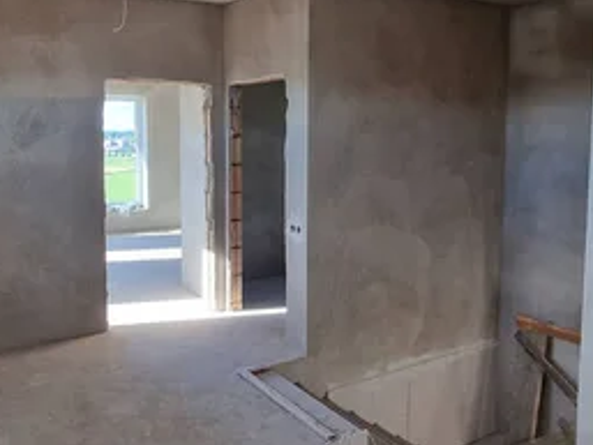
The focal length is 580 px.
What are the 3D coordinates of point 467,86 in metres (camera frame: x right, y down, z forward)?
(1.37, -1.12, 4.73)

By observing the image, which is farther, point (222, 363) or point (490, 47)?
point (490, 47)

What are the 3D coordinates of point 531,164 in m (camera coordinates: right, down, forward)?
(1.97, -0.51, 4.98)

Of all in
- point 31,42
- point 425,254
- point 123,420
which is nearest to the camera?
point 123,420

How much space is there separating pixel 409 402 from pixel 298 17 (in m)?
3.09

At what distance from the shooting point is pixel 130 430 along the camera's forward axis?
10.1 ft

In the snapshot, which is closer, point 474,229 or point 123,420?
point 123,420

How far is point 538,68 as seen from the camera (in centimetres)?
481

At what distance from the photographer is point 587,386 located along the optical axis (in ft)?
7.92

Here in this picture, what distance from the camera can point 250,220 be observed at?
661cm

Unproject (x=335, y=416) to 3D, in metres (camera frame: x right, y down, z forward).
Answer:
(0.21, 1.07, 3.35)

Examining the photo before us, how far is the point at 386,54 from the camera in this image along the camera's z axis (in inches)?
164

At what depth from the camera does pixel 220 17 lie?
4610 millimetres

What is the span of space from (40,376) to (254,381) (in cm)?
134

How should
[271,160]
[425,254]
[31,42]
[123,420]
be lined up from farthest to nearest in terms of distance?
1. [271,160]
2. [425,254]
3. [31,42]
4. [123,420]

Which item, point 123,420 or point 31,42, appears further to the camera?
point 31,42

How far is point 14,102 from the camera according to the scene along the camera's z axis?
381cm

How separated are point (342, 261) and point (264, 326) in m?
0.97

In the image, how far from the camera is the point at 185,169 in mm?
5447

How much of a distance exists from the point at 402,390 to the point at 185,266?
7.86 ft

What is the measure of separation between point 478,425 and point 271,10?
4.01 metres

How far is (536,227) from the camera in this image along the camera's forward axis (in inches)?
198

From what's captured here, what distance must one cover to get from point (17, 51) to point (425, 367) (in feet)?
12.7
